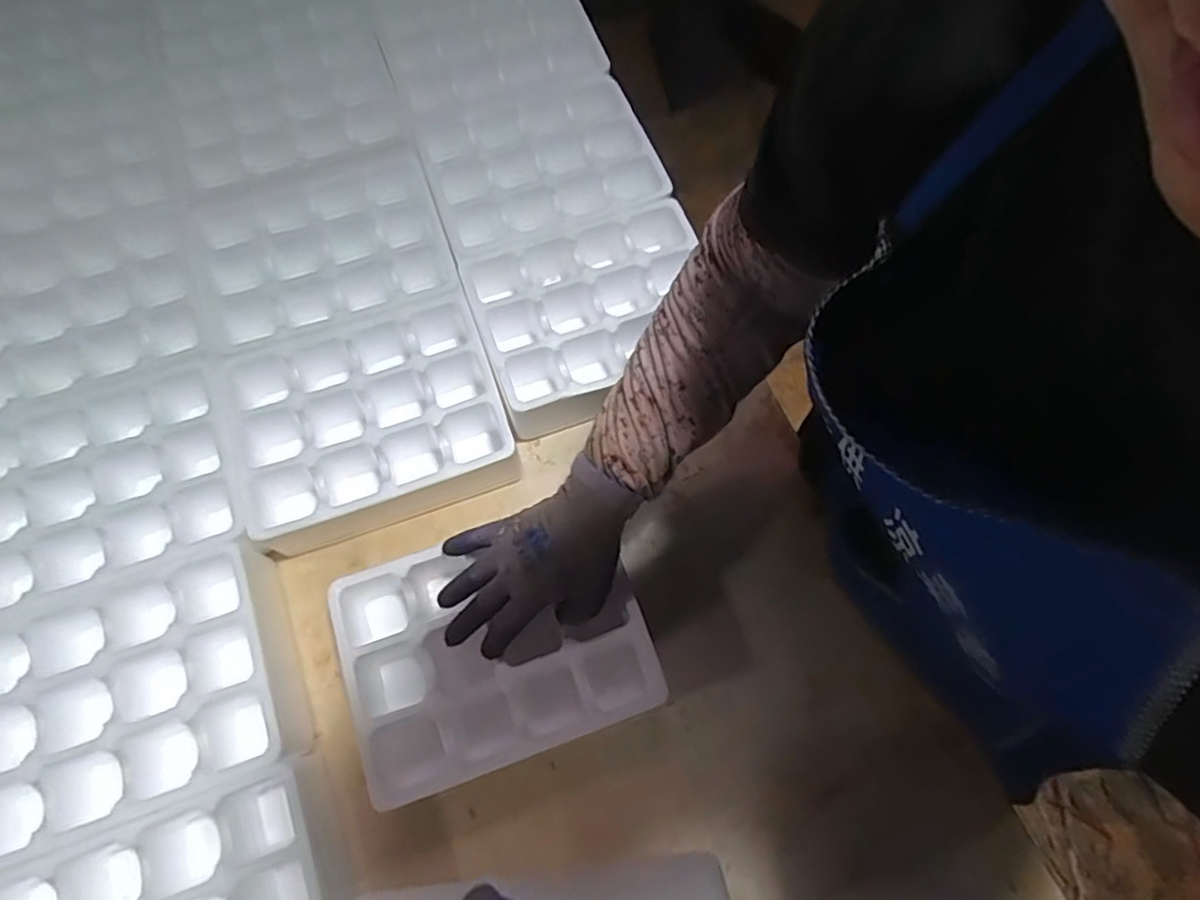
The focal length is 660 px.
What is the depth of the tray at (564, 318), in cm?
68.4
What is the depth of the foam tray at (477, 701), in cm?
57.9
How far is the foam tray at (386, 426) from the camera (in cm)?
64.2
